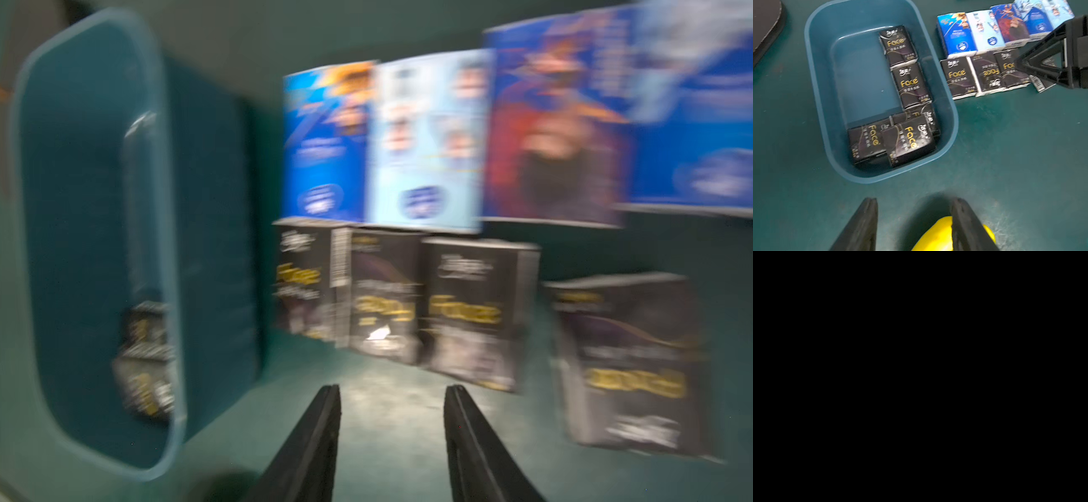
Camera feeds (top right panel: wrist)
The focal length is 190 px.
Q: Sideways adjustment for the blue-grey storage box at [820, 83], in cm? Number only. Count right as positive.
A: -12.2
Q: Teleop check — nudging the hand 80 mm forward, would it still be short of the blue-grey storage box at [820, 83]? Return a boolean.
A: true
